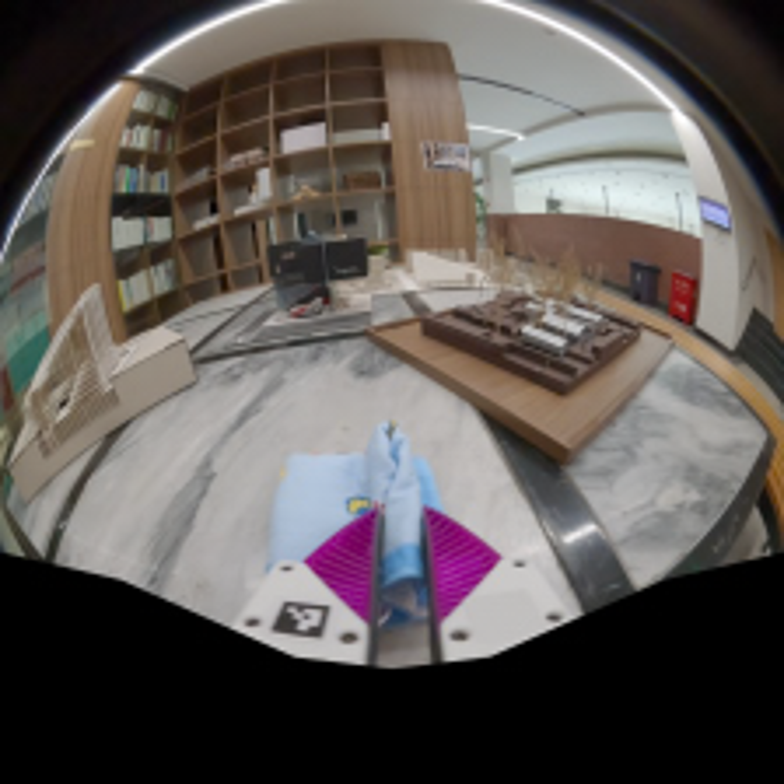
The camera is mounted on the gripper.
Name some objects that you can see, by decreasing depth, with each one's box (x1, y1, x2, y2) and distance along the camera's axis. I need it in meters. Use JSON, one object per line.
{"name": "black monitor", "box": [270, 242, 326, 308], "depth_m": 0.788}
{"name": "black monitor", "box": [326, 238, 368, 280], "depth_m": 0.661}
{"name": "brown architectural model", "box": [420, 294, 640, 396], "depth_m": 0.382}
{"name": "wooden board", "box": [368, 318, 672, 462], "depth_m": 0.291}

